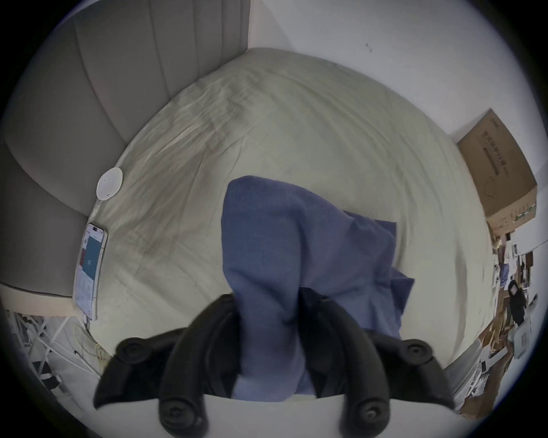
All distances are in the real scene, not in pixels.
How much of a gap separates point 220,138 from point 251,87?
0.20m

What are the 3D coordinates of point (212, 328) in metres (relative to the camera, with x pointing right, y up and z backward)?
(-0.028, -0.050, -0.060)

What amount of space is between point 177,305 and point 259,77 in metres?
0.54

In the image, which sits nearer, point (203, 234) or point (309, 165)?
point (203, 234)

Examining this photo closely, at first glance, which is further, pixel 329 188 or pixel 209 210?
pixel 329 188

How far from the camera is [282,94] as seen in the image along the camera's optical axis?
30.6 centimetres

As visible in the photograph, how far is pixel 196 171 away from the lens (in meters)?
0.21

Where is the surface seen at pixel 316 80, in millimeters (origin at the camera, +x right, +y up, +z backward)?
(132, 431, -370)

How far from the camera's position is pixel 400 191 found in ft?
0.81

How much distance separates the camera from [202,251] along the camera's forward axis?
0.578 ft

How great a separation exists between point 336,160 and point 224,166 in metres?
0.18

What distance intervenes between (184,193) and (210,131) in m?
0.13

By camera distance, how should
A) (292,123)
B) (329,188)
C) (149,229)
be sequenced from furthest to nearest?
(292,123) → (329,188) → (149,229)

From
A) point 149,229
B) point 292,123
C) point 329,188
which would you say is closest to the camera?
point 149,229

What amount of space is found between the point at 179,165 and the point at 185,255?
0.14 meters

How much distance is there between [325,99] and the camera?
1.060 ft

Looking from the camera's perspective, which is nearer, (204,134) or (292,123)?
(204,134)

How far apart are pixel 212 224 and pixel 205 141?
0.15m

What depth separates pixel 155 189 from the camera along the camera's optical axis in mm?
194

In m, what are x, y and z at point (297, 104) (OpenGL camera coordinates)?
(0.051, 0.251, -0.295)

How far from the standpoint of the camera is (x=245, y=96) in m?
0.29

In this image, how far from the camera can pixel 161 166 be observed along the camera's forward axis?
8.20 inches

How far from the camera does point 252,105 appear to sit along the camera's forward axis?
0.909 ft
